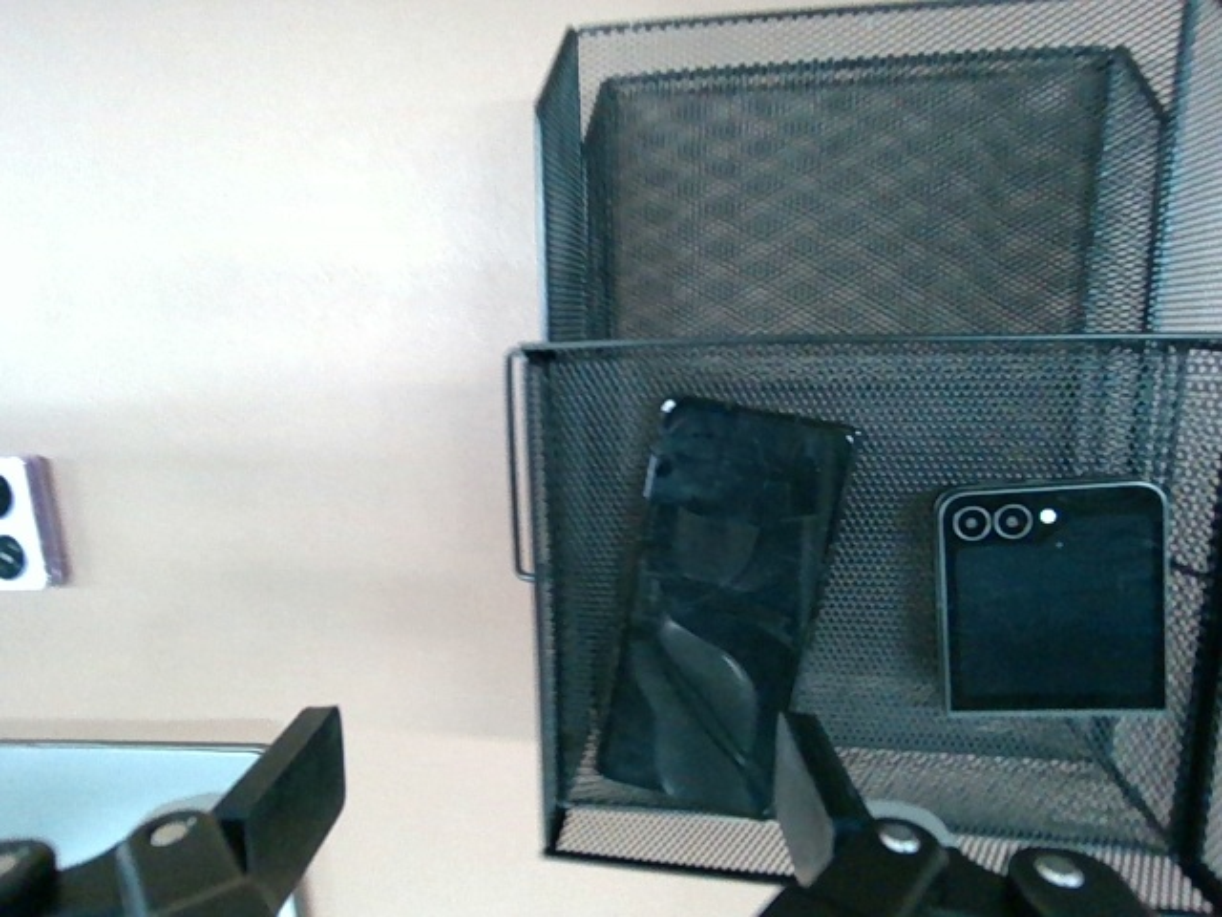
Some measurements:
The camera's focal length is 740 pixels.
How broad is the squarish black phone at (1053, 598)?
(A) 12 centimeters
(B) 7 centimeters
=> (B) 7 centimeters
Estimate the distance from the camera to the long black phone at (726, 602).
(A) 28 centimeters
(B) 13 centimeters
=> (A) 28 centimeters
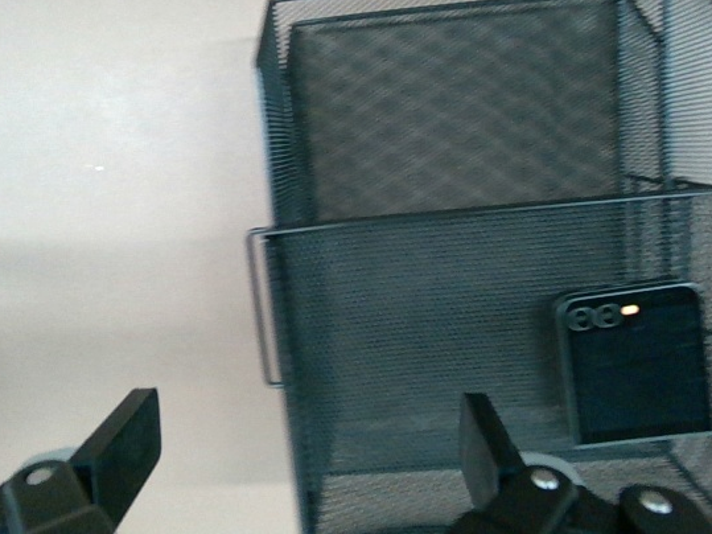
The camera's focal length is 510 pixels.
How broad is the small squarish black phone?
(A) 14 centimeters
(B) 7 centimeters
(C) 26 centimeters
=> (B) 7 centimeters
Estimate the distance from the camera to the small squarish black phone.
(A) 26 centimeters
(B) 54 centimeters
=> (A) 26 centimeters
